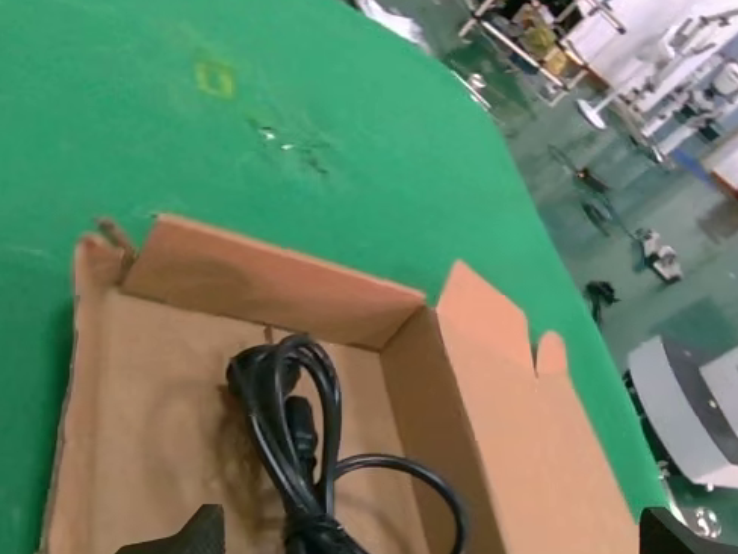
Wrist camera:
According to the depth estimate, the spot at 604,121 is 5164 mm from the camera.
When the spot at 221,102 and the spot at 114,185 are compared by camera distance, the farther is the spot at 221,102.
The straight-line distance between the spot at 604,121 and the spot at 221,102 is 5337 mm.
